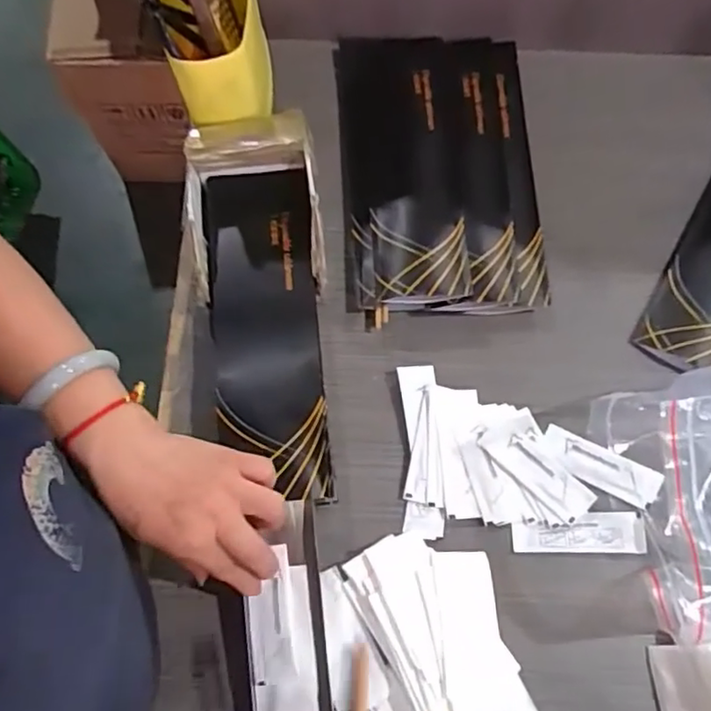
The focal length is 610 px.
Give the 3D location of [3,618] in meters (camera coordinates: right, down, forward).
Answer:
(-0.142, 0.106, 0.243)

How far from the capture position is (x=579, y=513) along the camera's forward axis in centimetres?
44.9

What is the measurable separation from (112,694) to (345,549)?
7.29 inches

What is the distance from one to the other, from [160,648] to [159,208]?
116.2 cm

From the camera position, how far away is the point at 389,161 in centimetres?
55.6

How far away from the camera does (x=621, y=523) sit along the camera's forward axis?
1.481ft

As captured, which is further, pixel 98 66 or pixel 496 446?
pixel 98 66

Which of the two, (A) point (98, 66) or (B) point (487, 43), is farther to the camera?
(A) point (98, 66)

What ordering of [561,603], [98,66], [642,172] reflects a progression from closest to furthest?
1. [561,603]
2. [642,172]
3. [98,66]

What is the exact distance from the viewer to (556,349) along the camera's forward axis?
51.2cm

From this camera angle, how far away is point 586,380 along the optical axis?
19.54 inches

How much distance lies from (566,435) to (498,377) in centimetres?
7.1

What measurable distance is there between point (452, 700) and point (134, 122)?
116.6 centimetres

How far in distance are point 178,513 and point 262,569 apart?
0.221ft

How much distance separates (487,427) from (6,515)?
1.094 ft

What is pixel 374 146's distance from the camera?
56.4 cm

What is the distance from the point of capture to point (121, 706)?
0.331 metres

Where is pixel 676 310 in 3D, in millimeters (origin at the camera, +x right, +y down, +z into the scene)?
(269, -37, 511)

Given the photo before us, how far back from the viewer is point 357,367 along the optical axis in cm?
50.9

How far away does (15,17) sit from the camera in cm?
163.2

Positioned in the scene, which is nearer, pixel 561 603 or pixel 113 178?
pixel 561 603

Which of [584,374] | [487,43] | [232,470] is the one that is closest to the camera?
[232,470]

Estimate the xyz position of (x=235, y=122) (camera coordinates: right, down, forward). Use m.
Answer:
(-0.096, -0.186, 0.519)
